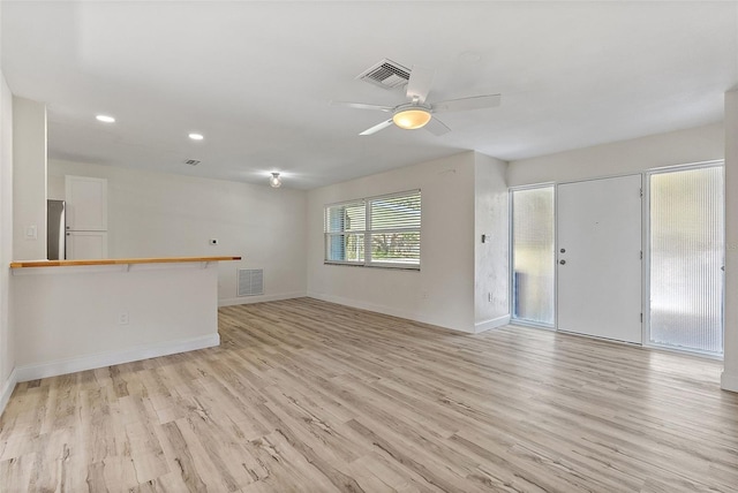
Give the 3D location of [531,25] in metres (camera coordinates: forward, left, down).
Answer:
(1.93, -0.92, -1.25)

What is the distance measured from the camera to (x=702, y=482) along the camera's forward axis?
1728 mm

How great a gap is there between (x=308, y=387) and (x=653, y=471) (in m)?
2.28

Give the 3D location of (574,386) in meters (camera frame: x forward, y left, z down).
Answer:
(2.89, -1.75, 1.19)

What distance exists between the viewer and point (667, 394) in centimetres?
273

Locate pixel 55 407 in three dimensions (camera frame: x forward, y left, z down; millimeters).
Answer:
(2486, 2291, 1177)

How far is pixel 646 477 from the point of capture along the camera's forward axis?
5.75 feet

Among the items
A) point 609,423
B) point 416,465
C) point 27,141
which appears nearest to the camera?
point 416,465

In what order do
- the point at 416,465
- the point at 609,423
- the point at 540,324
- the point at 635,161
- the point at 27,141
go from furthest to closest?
1. the point at 540,324
2. the point at 635,161
3. the point at 27,141
4. the point at 609,423
5. the point at 416,465

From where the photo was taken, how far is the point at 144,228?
5.73m

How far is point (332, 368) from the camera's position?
3.32 m

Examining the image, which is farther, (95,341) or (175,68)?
(95,341)

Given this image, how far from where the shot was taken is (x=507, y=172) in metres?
5.20

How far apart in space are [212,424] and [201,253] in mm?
4656

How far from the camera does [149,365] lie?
3.37 meters

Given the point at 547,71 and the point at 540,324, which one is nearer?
the point at 547,71

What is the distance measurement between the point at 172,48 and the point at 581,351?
4710 millimetres

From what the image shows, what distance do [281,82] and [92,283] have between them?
8.76ft

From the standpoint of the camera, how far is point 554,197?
4.77 meters

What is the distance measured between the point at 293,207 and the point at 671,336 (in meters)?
6.59

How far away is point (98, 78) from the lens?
8.42 feet

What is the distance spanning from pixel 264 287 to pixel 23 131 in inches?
182

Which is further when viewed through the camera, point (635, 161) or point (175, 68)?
point (635, 161)
